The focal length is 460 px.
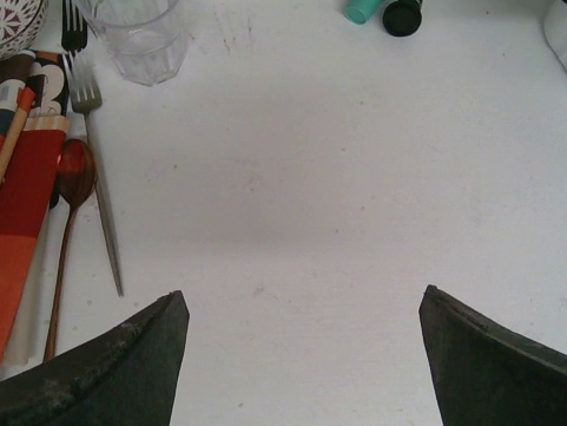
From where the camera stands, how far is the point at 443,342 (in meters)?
0.12

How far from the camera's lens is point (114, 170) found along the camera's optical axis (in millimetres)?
397

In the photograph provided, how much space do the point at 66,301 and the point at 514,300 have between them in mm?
371

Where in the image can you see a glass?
(137,12)

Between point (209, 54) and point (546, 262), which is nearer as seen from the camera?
point (546, 262)

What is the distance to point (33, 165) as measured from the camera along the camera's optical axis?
0.37 metres

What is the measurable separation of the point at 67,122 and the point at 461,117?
35.4cm

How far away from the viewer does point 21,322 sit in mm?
339

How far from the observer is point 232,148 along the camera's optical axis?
41.2cm

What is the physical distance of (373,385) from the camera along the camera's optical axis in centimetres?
36.1

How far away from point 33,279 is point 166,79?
0.21m

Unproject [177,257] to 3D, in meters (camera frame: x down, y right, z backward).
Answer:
(0.037, -0.088, -0.380)

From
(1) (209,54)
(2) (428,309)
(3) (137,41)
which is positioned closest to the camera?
(2) (428,309)

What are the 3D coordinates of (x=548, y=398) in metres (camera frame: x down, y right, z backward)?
(0.030, 0.043, -0.074)

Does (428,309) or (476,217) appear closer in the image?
(428,309)

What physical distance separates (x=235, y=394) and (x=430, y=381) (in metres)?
0.16

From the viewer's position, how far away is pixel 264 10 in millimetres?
458

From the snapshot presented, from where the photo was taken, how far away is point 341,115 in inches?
16.97
